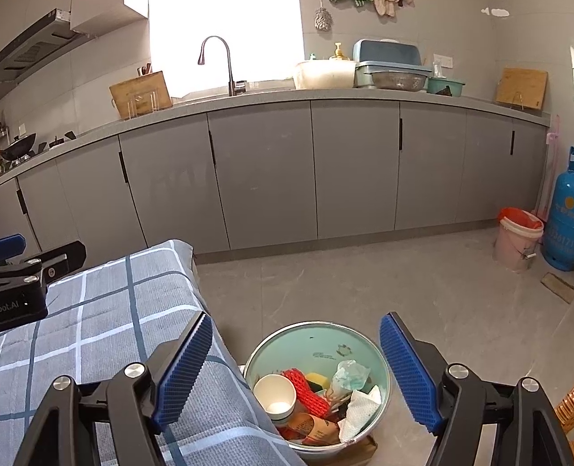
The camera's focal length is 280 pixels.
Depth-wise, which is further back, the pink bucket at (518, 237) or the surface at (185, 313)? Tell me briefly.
Looks like the pink bucket at (518, 237).
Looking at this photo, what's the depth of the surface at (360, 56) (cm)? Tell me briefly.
Close to 124.7 centimetres.
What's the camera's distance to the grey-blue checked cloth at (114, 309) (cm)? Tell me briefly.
36.2 centimetres, roughly.
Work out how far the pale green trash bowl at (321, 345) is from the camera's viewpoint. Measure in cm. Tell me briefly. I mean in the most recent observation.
46.1 centimetres.
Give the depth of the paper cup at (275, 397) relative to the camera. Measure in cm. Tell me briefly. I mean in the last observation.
37.0 centimetres.
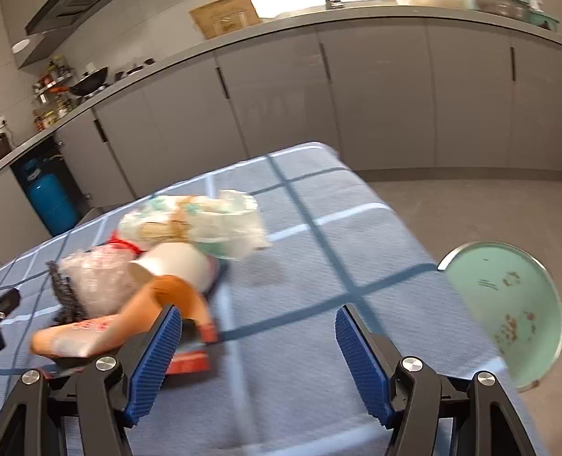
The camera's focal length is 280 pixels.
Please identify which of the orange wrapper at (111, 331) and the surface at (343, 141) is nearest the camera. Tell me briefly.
Should be the orange wrapper at (111, 331).
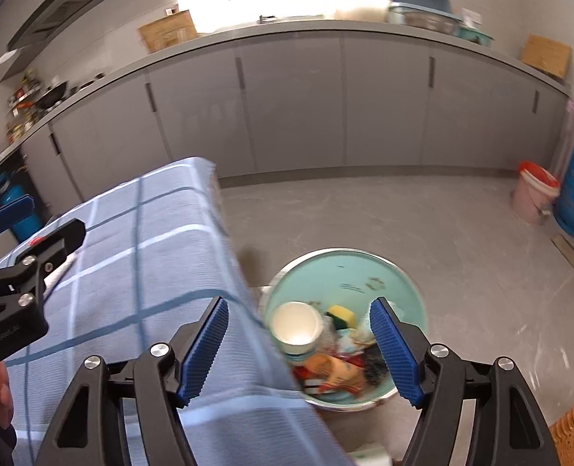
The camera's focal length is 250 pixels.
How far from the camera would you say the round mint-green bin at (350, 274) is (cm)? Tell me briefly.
About 38.3 centimetres from the camera.
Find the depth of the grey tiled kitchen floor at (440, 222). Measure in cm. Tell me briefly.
Roughly 93.6 centimetres from the viewpoint.
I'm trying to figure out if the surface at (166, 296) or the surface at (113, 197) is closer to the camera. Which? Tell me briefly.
The surface at (166, 296) is closer.
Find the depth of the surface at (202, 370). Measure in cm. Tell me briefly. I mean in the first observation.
The camera is 26.7 centimetres from the surface at (202, 370).
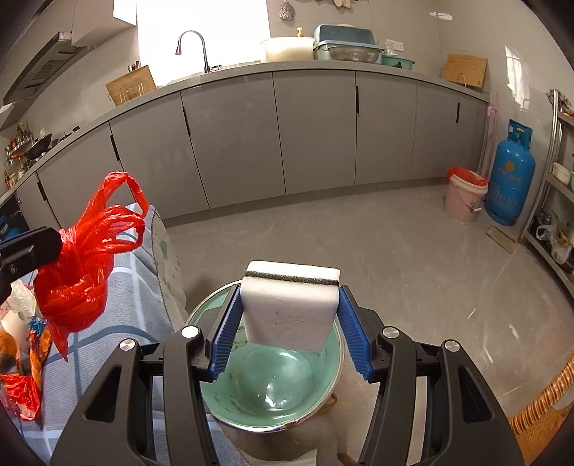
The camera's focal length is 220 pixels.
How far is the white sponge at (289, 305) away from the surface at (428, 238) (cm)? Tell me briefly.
Straight line: 107.0 centimetres.
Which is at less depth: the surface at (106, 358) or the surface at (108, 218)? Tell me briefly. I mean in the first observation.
The surface at (106, 358).
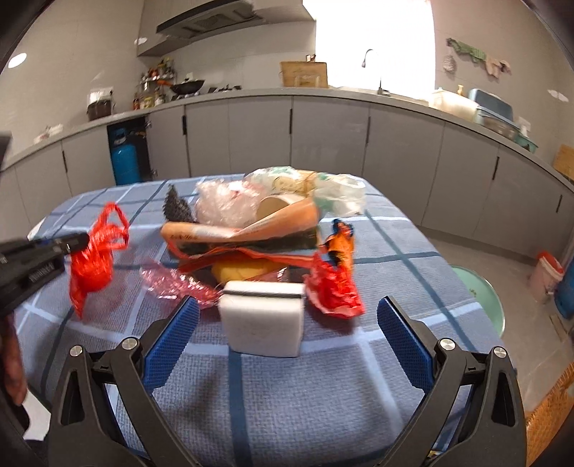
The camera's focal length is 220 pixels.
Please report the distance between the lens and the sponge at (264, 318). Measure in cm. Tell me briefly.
It's 12.8 centimetres away.
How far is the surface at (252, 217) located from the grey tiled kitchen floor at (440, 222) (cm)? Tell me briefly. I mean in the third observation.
82.0 centimetres or so.
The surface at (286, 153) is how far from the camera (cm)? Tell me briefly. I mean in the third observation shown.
Somewhere near 113.8 centimetres.
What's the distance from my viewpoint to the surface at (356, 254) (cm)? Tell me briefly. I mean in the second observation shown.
Close to 24.8 centimetres.
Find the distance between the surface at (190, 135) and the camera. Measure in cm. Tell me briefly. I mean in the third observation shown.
Looks like 105.7 centimetres.
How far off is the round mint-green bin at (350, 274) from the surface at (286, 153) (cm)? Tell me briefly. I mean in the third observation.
I get 87.8 centimetres.
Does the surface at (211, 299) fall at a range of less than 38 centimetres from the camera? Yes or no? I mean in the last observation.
Yes.
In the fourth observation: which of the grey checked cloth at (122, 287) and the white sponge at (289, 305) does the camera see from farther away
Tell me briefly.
The grey checked cloth is the farther one.
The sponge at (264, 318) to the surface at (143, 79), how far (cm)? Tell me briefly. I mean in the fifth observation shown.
They're about 260.4 centimetres apart.
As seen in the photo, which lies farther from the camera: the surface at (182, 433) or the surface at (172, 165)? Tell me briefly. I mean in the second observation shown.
It would be the surface at (172, 165).
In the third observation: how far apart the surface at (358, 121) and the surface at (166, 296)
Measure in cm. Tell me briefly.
Around 106.5 centimetres, point to point.
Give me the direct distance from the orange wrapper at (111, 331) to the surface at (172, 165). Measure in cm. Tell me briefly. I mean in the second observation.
I'd say 136.8 centimetres.
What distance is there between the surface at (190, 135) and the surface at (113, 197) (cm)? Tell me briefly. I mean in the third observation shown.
I get 79.3 centimetres.
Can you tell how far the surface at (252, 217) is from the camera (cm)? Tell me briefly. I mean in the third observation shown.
I'd estimate 108.9 centimetres.
